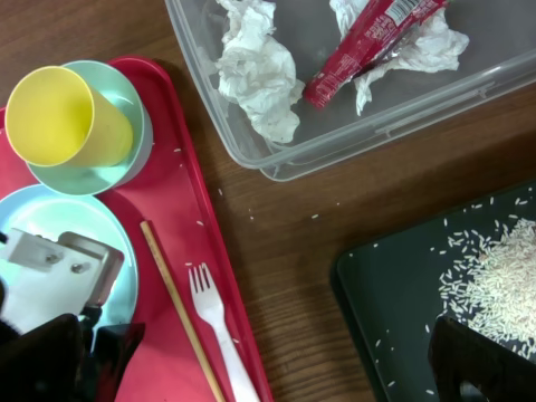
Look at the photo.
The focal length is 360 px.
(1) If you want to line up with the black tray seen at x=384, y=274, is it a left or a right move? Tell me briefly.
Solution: Looks like right.
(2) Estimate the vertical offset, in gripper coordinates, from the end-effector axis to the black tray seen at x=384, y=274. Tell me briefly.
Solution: It's 4.6 inches down.
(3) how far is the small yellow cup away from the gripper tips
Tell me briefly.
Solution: It measures 11.3 inches.
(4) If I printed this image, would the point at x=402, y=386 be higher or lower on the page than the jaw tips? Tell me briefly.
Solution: In the image, the point at x=402, y=386 appears lower than the jaw tips.
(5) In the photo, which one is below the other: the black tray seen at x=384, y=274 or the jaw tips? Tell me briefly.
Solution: The jaw tips appear below the black tray seen at x=384, y=274 in the photo.
